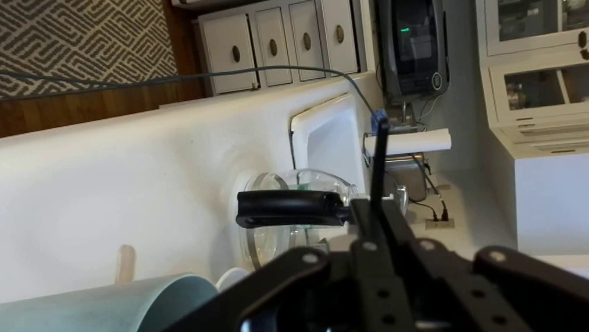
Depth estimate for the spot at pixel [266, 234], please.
approximately 0.55 m
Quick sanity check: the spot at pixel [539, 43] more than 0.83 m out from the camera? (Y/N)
Y
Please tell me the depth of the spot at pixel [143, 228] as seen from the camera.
approximately 0.35 m
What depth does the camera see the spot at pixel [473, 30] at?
approximately 2.17 m
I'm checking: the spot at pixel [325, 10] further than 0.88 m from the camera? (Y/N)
Y
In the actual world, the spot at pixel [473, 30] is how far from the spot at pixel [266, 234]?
approximately 2.03 m
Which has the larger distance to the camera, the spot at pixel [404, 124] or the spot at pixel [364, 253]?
the spot at pixel [404, 124]
